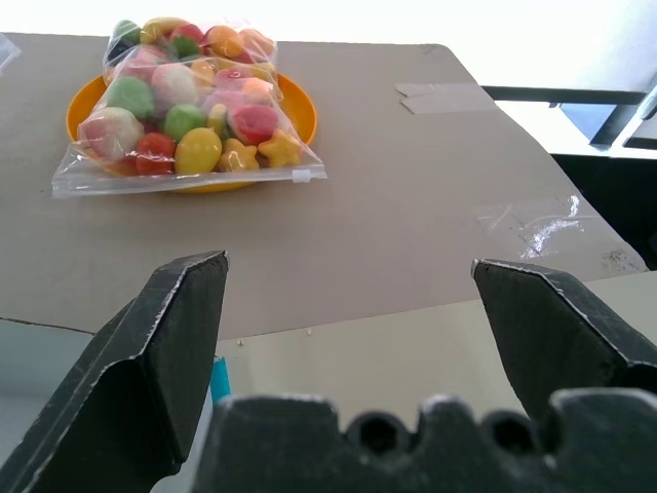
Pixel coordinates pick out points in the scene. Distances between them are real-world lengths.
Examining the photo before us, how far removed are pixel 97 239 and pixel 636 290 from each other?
380 mm

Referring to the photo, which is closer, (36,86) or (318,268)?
(318,268)

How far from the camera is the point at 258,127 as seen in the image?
0.287 m

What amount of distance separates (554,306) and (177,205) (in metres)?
0.270

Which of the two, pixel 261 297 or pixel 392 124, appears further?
pixel 392 124

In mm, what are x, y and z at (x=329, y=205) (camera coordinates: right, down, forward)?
(3, -30, 318)

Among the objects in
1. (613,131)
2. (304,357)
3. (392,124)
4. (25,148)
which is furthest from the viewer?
(613,131)

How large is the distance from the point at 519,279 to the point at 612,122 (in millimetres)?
1090

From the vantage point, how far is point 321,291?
262mm

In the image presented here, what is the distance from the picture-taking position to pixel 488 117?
45.2 cm

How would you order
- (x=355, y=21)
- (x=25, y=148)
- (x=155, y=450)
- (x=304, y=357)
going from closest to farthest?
(x=155, y=450) → (x=304, y=357) → (x=25, y=148) → (x=355, y=21)

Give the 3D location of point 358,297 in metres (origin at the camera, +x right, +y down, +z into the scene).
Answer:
(0.022, 0.033, 0.263)

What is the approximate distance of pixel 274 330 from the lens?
238 millimetres

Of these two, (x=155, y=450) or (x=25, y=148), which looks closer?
(x=155, y=450)

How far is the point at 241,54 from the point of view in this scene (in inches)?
14.08

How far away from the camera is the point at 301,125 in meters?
0.366

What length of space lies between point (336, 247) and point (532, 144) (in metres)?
0.271

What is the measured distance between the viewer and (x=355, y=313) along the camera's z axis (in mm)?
254

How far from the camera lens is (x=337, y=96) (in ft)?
1.439

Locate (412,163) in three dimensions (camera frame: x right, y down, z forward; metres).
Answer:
(0.079, -0.074, 0.371)

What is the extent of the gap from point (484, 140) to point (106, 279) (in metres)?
0.365

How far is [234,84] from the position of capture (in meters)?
0.316

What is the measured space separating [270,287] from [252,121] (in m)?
0.119
